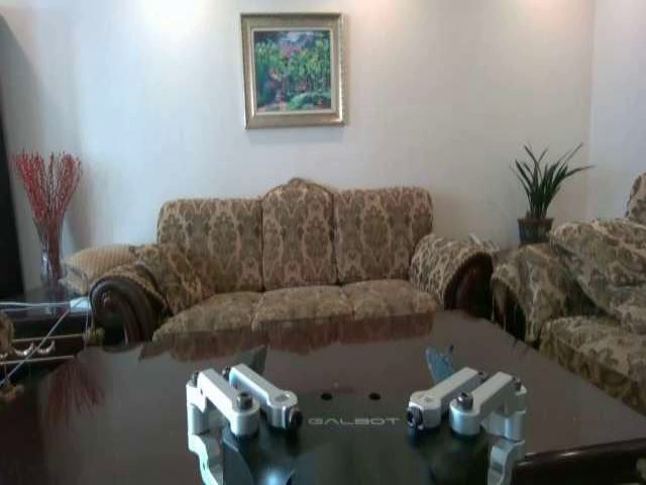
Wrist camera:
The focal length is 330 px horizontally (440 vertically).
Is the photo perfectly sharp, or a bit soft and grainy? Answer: A bit soft and grainy
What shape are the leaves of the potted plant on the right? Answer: Long, narrow and pointed
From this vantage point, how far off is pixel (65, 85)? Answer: Around 2.53 m.
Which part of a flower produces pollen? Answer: The anther, part of the stamen
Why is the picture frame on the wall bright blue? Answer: The picture frame is actually gold-coloured, not bright blue.
